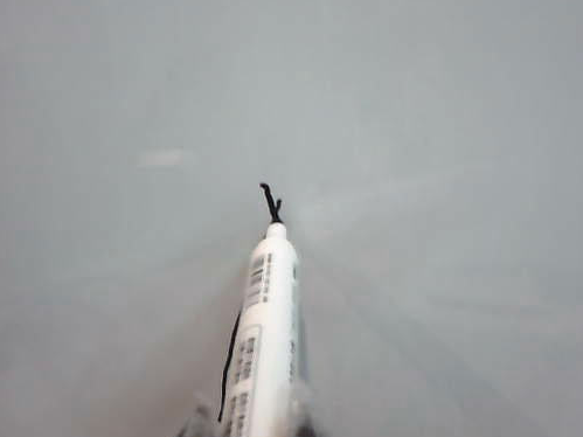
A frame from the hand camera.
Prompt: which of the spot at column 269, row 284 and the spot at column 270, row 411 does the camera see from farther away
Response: The spot at column 269, row 284

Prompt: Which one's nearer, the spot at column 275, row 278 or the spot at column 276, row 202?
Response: The spot at column 275, row 278

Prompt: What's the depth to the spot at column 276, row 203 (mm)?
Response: 192 mm

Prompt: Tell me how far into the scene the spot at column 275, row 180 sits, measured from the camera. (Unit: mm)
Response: 192 mm

